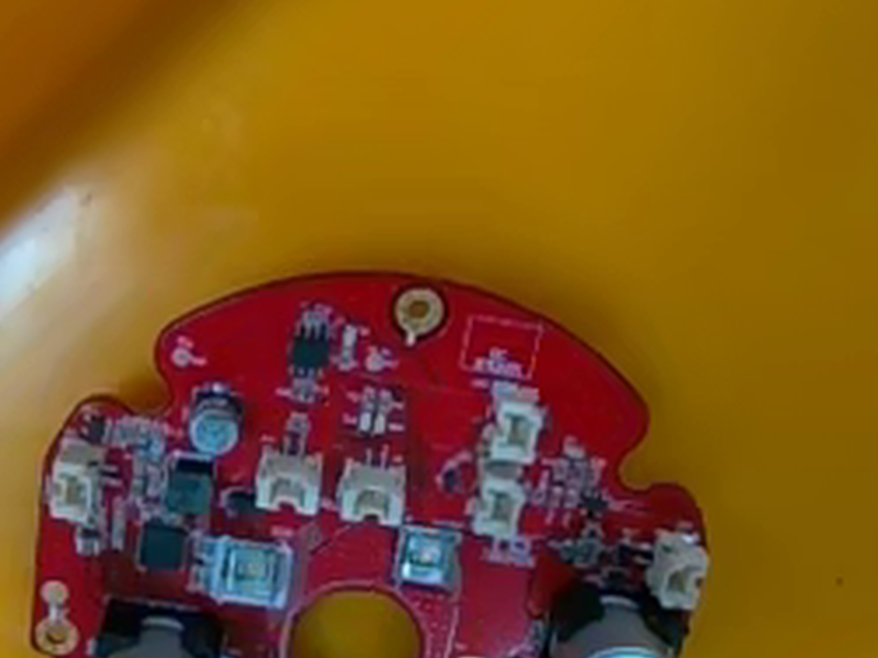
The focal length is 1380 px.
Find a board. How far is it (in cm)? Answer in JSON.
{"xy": [365, 579], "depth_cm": 19.0}
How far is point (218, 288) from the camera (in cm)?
19.0
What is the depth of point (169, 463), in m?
0.184
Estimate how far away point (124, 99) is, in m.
0.183
